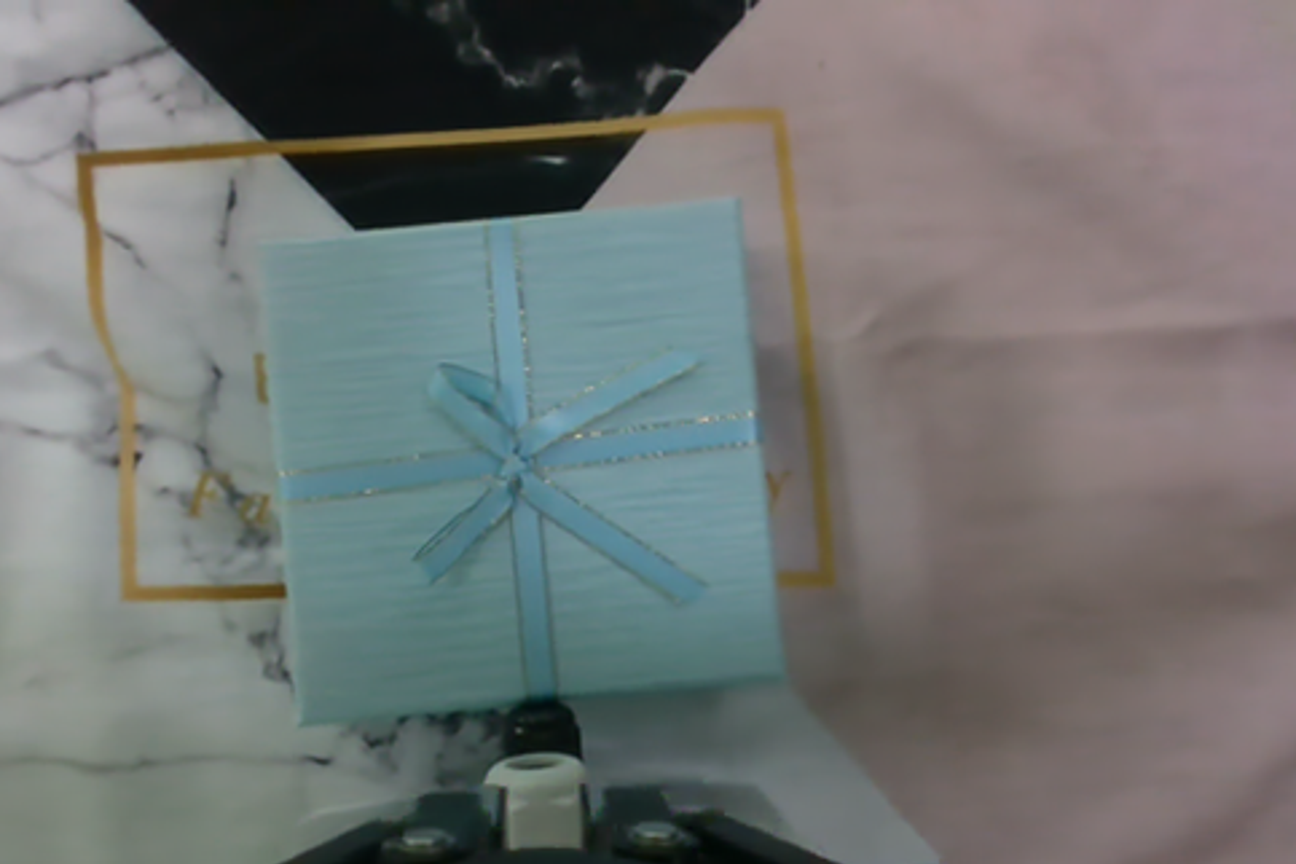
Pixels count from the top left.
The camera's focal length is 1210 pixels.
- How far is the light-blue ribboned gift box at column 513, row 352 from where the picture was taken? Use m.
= 0.375
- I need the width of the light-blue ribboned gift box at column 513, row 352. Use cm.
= 14.9
